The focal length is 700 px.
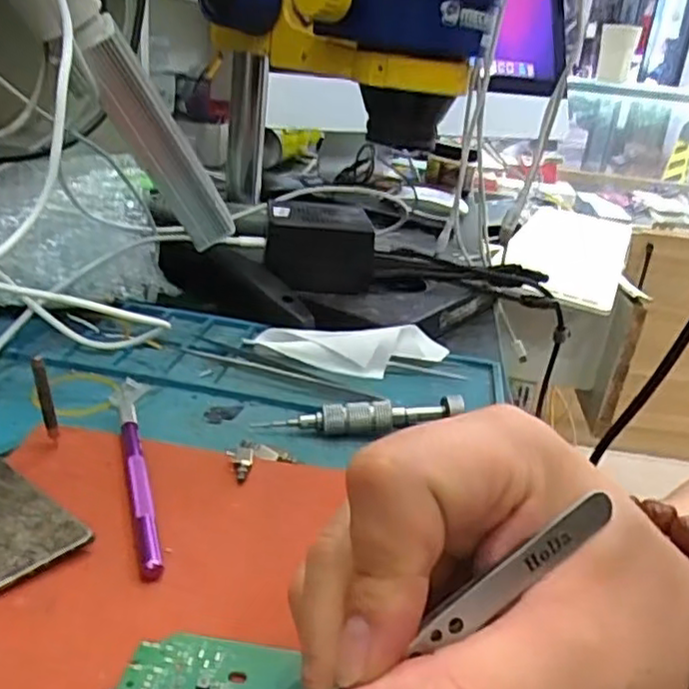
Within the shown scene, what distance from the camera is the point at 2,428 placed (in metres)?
0.338

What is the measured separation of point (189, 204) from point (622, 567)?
1.075 ft

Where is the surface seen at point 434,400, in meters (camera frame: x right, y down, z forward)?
(0.056, 0.035, 0.434)

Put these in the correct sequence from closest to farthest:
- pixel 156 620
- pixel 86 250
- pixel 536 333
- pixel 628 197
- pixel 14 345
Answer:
pixel 156 620
pixel 14 345
pixel 86 250
pixel 536 333
pixel 628 197

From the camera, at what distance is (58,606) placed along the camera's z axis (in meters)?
0.227

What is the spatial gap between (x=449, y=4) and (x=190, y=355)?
0.901 feet

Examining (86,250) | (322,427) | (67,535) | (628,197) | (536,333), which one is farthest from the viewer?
(628,197)

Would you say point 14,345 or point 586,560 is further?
point 14,345

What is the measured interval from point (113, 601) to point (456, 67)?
0.402 m

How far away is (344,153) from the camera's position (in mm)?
1108

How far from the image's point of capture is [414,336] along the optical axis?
1.514 feet

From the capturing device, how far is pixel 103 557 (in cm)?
24.7

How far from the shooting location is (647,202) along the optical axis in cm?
201.2

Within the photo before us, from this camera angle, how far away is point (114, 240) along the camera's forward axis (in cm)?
50.4

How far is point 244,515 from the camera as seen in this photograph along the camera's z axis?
0.281 metres

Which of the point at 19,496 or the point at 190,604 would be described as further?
the point at 19,496

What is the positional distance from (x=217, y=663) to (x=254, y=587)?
0.034 metres

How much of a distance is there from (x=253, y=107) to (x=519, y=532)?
1.870ft

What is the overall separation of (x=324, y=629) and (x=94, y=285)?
322 mm

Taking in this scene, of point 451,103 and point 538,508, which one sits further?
point 451,103

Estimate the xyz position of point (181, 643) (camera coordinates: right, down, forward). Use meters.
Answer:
(-0.051, 0.093, 0.217)

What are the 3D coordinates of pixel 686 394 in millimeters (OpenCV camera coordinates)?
(918, 135, 1872)

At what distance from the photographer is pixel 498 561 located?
0.166 metres
